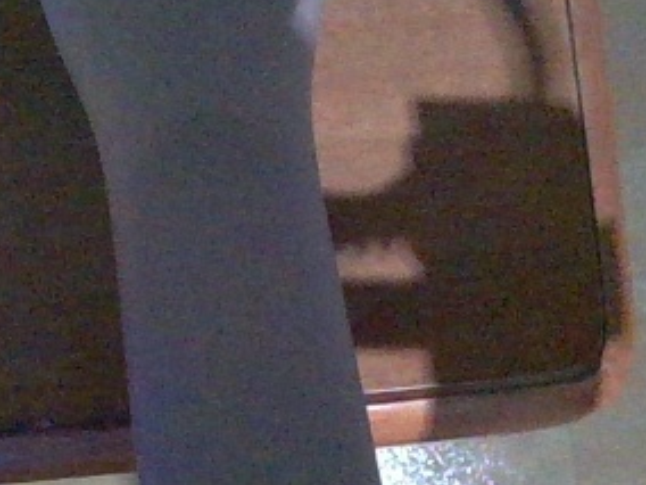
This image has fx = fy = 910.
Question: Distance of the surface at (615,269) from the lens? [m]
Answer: The surface at (615,269) sits about 0.16 m away.

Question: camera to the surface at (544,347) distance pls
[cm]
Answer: 16 cm, roughly.

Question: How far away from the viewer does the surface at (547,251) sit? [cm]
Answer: Depth: 16 cm.

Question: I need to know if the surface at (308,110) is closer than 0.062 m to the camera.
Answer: no

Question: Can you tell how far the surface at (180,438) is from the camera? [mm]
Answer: Looks like 92 mm.

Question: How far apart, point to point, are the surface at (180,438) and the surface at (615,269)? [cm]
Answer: Around 9 cm.

